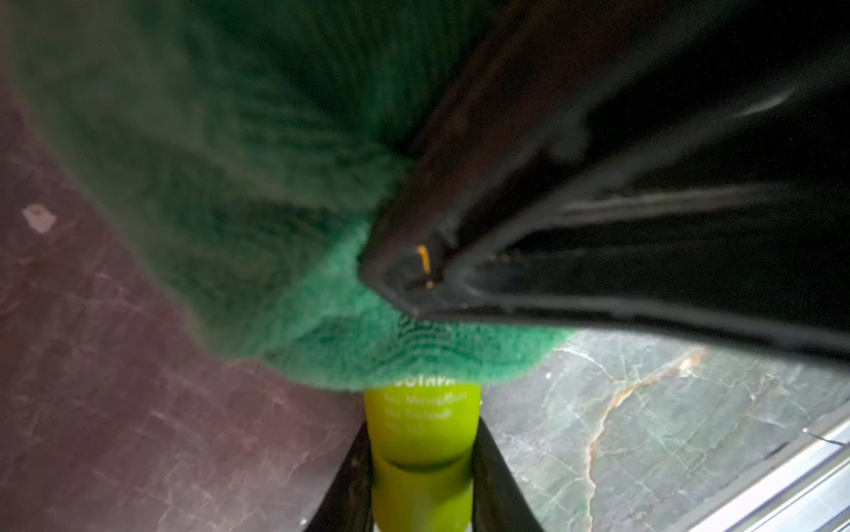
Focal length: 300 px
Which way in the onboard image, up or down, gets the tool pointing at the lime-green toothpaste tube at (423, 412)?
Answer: Up
